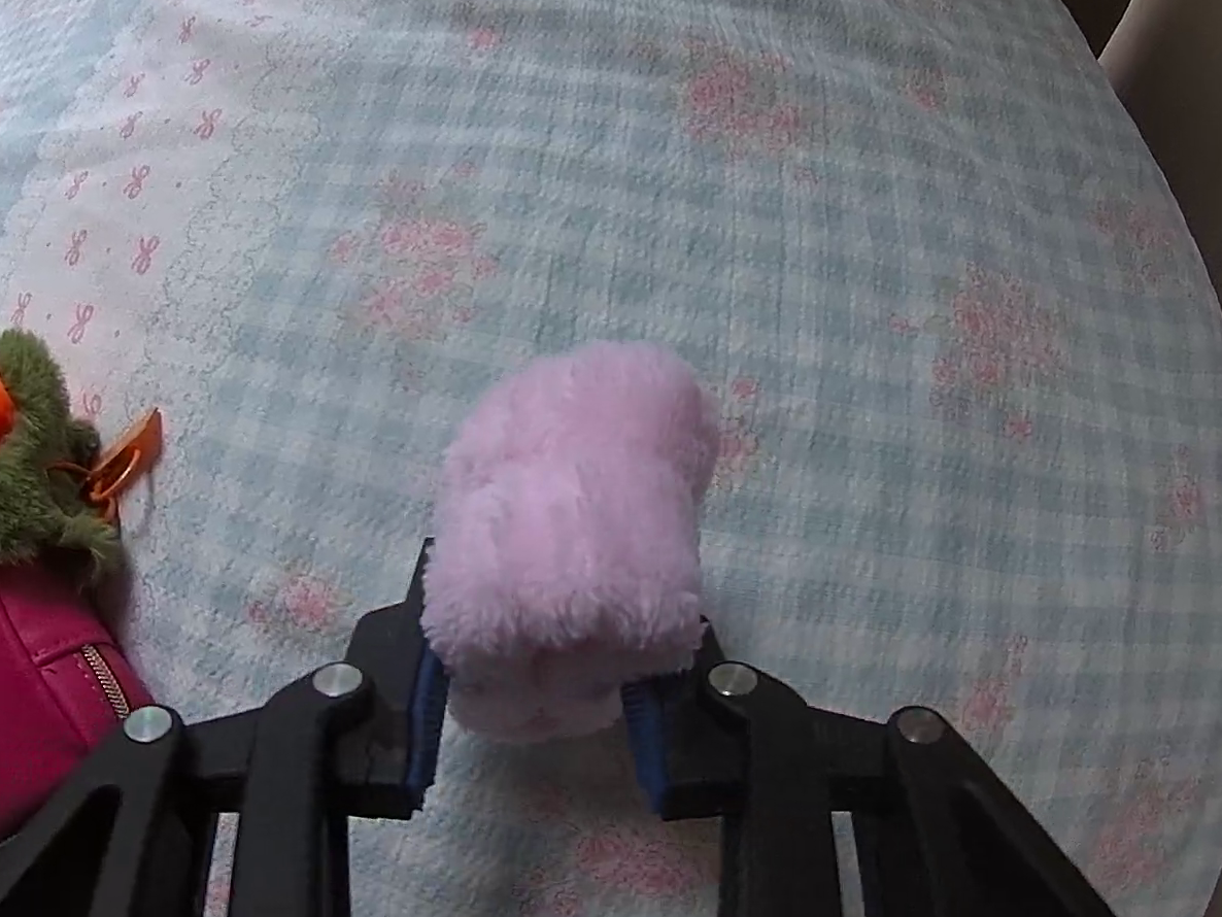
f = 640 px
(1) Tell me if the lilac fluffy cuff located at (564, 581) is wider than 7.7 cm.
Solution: No.
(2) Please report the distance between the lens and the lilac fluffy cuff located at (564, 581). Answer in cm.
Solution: 8.2 cm.
